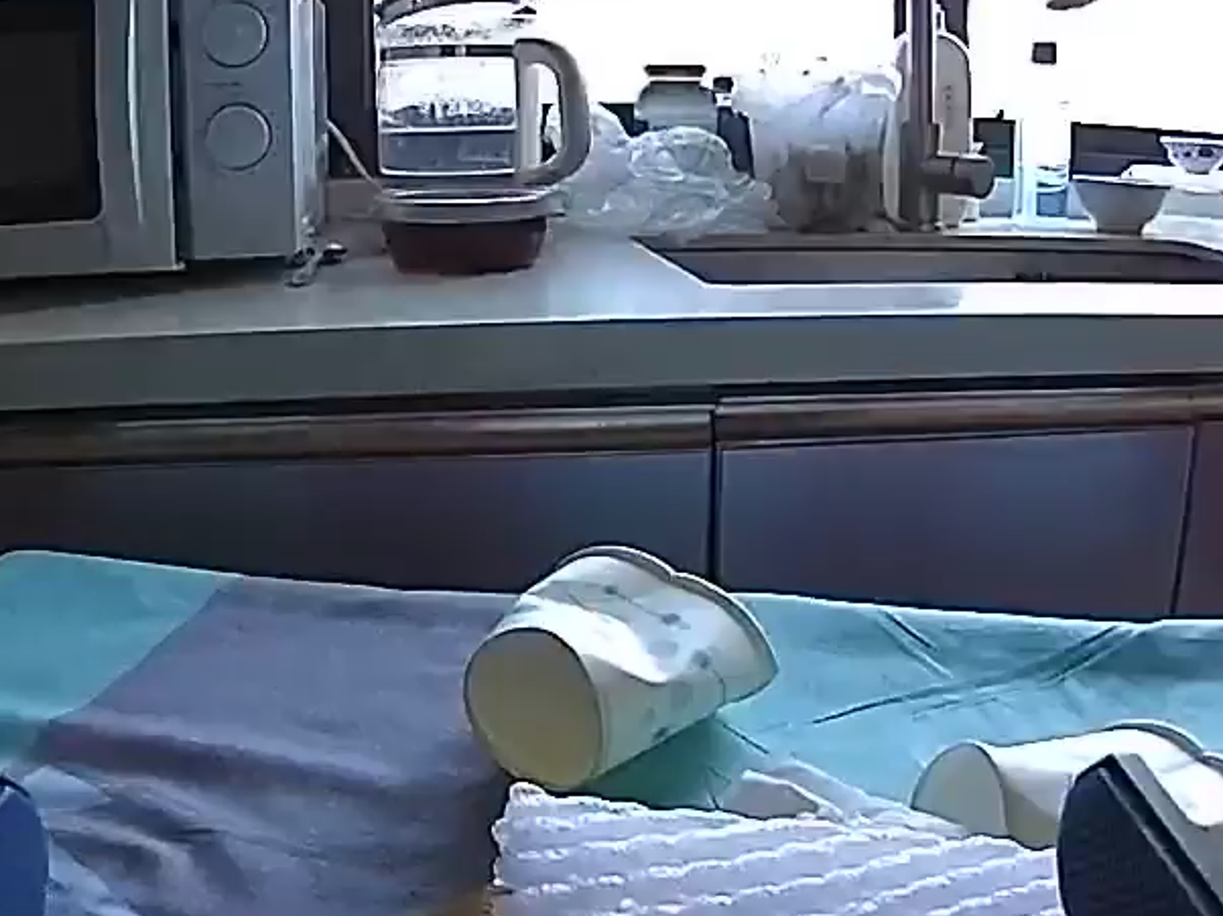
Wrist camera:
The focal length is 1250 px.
In this picture, the microwave seen at (102,96) is positioned, with respect to the white paper cup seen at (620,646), to the left.
the microwave seen at (102,96) is the destination; in depth from the camera, the white paper cup goes farther
Along the image's vertical axis, the microwave seen at (102,96) is displaced from the white paper cup in this direction: up.
